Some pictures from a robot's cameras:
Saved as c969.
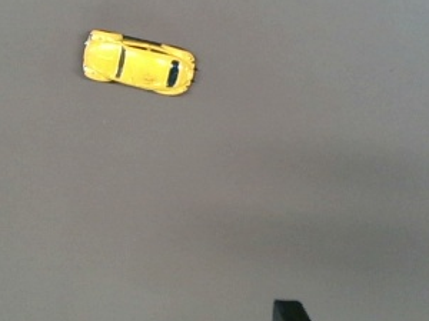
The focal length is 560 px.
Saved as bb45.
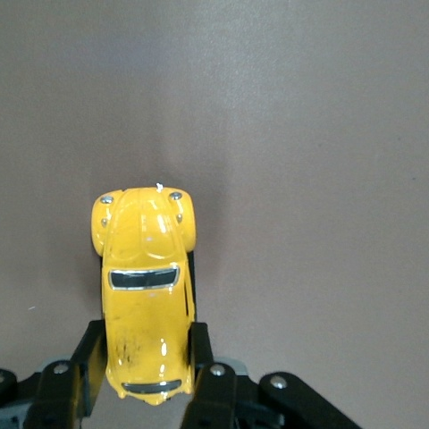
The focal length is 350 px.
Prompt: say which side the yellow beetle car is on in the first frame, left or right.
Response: left

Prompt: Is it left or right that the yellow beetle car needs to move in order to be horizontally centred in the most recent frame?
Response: right

